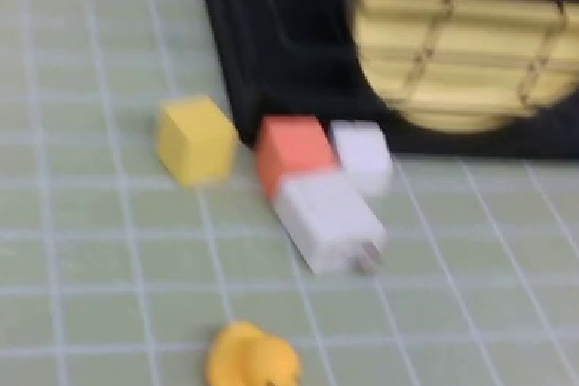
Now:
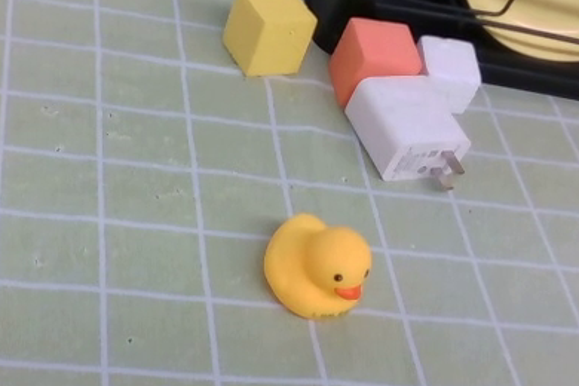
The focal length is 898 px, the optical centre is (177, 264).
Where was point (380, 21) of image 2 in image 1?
[293, 117]
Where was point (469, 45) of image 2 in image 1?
[377, 128]
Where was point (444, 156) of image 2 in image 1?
[364, 246]
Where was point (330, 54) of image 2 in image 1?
[253, 150]
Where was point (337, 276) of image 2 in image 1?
[270, 384]
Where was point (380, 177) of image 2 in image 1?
[310, 269]
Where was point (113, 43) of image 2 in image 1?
[57, 172]
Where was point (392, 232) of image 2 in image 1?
[324, 322]
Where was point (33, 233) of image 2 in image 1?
out of view
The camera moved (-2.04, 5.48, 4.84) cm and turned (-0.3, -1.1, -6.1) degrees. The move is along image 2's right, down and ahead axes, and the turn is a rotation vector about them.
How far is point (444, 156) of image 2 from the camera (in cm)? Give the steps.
Same point in image 1: (364, 246)
Lens distortion: small
Without the rotation = (364, 246) rotated by (0.3, 1.1, 6.1) degrees = (383, 262)
Disparity in y = 262 − 156 = 106 px
Pixels from centre = 262 − 264 = -2 px
Depth = (focal length × move down − pixels from centre × move ahead) ÷ disparity = (898 × 5.48 − (-2) × 4.84) ÷ 106 = (4921.04 − (-9.68)) ÷ 106 = 4930.72 ÷ 106 = 46.5 cm
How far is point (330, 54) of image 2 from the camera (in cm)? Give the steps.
Same point in image 1: (253, 150)
Lens distortion: small
Without the rotation = (253, 150) rotated by (0.3, 1.1, 6.1) degrees = (282, 155)
Disparity in y = 155 − 54 = 101 px
Pixels from centre = 155 − 264 = -109 px
Depth = (focal length × move down − pixels from centre × move ahead) ÷ disparity = (898 × 5.48 − (-109) × 4.84) ÷ 101 = (4921.04 − (-527.56)) ÷ 101 = 5448.6 ÷ 101 = 53.9 cm
